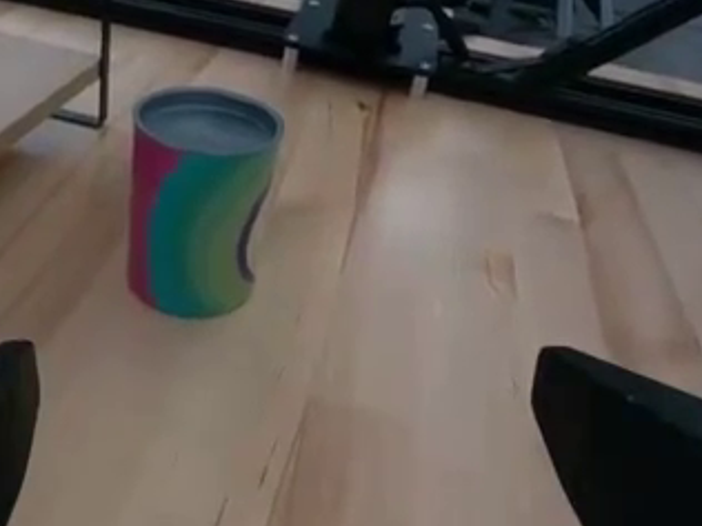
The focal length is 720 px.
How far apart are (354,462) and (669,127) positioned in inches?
18.18

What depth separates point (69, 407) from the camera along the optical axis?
25.6cm

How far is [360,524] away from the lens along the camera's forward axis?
0.250m

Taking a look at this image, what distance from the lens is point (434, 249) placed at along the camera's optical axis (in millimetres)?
417

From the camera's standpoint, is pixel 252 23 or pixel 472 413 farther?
pixel 252 23

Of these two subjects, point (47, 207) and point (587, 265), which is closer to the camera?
point (47, 207)

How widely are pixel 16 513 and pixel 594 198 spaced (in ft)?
1.366

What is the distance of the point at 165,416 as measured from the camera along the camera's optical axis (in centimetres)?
26.6

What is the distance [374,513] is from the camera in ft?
0.838

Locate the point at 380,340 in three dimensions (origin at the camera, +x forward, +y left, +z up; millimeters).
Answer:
(338, -12, -36)

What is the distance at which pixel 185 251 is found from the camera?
300 mm

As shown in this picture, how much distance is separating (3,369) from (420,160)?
1.430 feet

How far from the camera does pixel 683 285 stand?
0.444m

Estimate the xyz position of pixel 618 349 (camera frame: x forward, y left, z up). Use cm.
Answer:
(37.8, -12.9, -4.3)

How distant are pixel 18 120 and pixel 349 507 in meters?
0.254

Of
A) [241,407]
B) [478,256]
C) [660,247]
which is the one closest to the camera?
[241,407]

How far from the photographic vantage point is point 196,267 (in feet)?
1.003

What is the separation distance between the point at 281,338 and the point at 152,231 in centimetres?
7.5

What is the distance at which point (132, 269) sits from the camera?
0.320 metres

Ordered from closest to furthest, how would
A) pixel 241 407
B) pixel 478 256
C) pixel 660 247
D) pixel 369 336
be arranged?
pixel 241 407 < pixel 369 336 < pixel 478 256 < pixel 660 247

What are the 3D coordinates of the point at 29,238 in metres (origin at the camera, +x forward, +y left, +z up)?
(0.342, 0.161, 0.012)

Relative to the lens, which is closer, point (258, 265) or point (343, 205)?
point (258, 265)

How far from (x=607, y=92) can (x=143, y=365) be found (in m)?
0.497
